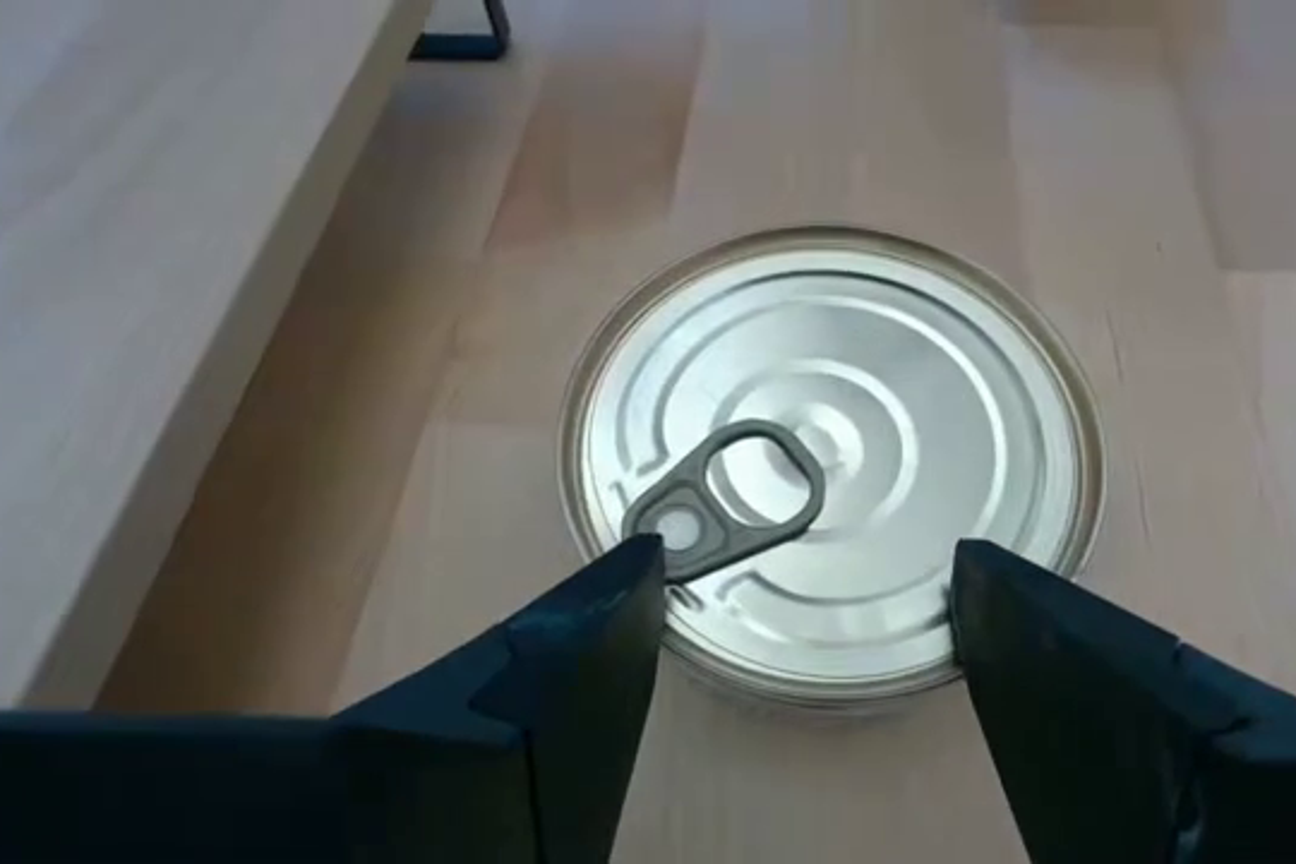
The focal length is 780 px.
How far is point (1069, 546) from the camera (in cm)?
11.7
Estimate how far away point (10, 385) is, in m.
0.121
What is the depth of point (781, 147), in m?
0.203
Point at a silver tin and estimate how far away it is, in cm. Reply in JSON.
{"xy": [831, 332], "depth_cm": 13.5}
